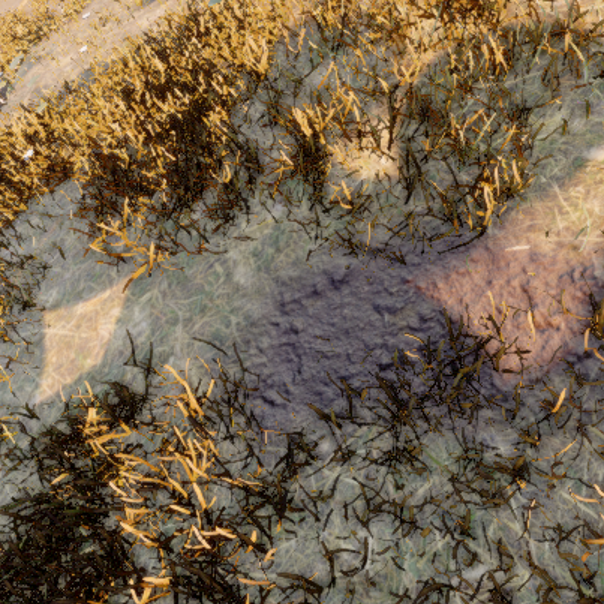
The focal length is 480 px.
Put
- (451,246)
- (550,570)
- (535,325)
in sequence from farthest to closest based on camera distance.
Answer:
(451,246) → (535,325) → (550,570)

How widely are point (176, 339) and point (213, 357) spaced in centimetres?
56

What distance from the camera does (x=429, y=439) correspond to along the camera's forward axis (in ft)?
11.8

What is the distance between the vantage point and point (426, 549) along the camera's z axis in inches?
130

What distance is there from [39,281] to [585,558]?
6.65m

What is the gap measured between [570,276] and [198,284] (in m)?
3.62

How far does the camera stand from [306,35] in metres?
6.29

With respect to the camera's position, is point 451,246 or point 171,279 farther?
point 171,279

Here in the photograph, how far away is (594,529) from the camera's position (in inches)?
115

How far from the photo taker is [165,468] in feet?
13.8

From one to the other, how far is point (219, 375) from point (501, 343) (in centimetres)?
235

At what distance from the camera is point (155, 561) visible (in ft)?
13.7

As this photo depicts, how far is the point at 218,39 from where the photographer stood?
690 centimetres

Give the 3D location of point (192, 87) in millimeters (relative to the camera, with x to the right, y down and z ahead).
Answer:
(-1594, -3161, 6808)

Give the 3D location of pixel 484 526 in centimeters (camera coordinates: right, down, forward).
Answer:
(114, 137, 308)

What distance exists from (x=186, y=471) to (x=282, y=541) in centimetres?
97

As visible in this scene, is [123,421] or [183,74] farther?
[183,74]

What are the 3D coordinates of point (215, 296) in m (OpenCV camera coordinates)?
(-0.91, -0.09, 5.13)

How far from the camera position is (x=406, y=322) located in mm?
4063

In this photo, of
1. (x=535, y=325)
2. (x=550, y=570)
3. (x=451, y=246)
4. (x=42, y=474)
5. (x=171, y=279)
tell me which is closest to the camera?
(x=550, y=570)

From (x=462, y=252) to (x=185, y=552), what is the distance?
3.24 m

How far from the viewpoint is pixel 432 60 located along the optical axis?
5064 millimetres

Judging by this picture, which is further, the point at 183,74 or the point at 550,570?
the point at 183,74
